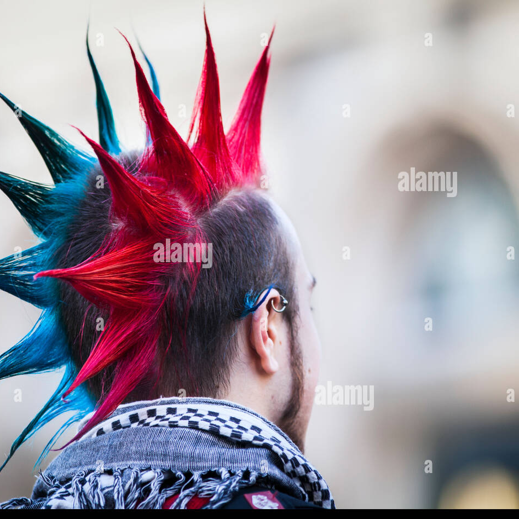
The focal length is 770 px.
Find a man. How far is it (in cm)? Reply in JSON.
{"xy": [163, 313], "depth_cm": 58.7}
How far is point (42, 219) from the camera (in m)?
0.650
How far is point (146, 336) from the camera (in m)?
0.586
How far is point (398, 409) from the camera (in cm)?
87.5
